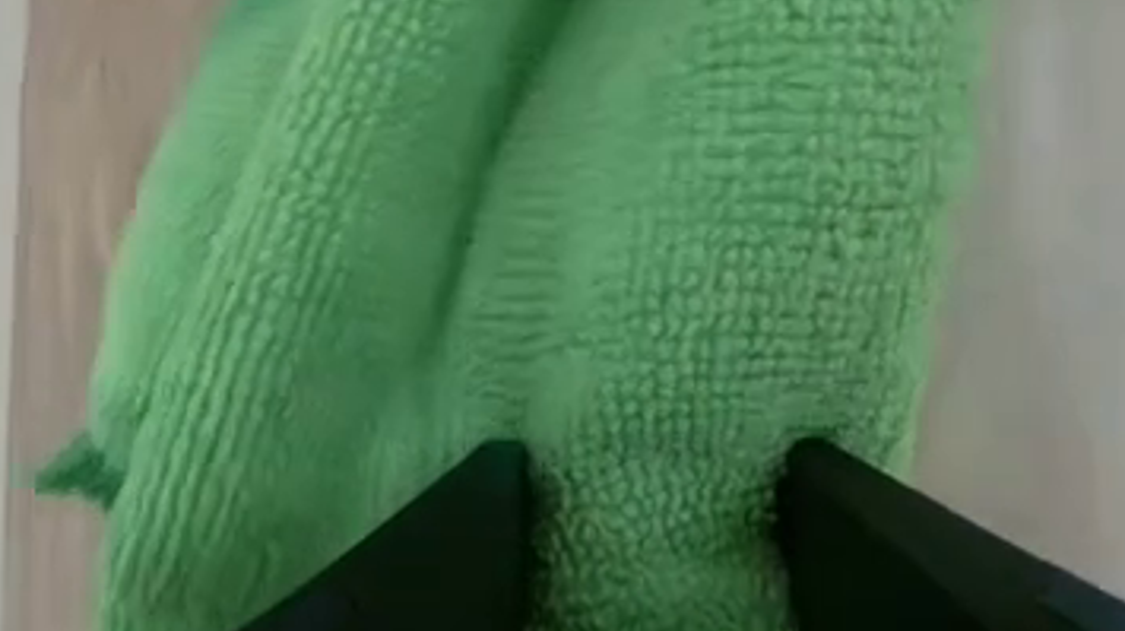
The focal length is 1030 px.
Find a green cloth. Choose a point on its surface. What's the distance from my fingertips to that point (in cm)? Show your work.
Where the fingertips would meet: pixel (645, 488), depth ≈ 11.0 cm
Green cloth: pixel (559, 166), depth ≈ 11.2 cm
Ahead = object depth - fingertip depth = 11.2 - 11.0 = 0.2 cm
Right of the fingertips ≈ -0.9 cm
Down from the fingertips ≈ -3.5 cm
Straight-line distance = sqrt(ahead^2 + right^2 + down^2) = sqrt(0.2^2 + (-0.9)^2 + (-3.5)^2) = 3.6 cm
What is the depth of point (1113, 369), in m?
0.118
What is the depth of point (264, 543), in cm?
11.1
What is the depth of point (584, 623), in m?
0.103
